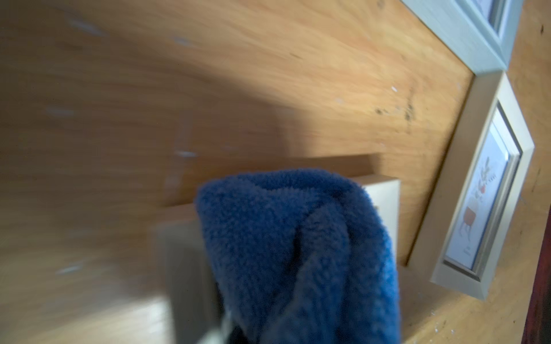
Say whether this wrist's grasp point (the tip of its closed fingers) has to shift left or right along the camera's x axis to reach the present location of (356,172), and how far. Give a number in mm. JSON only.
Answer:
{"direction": "right", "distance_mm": 55}

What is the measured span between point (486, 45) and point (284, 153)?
0.646ft

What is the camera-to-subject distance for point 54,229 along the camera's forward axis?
74mm

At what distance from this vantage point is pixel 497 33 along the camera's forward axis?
165mm

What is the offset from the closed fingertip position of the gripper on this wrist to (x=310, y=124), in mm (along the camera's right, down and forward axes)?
(18, -78, 23)

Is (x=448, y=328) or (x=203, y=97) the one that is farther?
(x=448, y=328)

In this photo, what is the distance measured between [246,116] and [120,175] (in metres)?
0.061

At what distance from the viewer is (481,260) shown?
0.740ft

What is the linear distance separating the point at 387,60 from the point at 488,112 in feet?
0.404

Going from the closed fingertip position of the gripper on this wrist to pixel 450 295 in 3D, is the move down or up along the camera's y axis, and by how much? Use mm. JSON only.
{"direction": "down", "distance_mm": 92}

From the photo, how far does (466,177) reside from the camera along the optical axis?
6.80 inches

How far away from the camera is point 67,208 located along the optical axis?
7.5 centimetres

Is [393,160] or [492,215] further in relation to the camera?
[492,215]

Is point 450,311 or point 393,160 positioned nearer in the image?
point 393,160

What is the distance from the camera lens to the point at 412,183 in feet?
0.568

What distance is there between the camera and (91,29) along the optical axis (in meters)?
0.071

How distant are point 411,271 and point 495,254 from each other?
6.00 inches

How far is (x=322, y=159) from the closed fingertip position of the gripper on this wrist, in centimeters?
7.1

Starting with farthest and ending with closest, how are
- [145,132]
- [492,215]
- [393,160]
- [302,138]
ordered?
[492,215]
[393,160]
[302,138]
[145,132]

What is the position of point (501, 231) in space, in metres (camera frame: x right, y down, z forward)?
(0.272, 0.067, 0.236)

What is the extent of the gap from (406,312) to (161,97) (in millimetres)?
268

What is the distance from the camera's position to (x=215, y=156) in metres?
0.096

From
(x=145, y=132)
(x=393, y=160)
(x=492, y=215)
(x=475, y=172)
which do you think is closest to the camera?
(x=145, y=132)

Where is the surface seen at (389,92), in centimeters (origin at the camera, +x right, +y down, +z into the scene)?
(8.2, -5.7, 14.5)

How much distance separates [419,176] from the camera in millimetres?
177

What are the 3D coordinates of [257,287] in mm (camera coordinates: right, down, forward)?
(-8, 35, 63)

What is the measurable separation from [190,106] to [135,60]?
0.025m
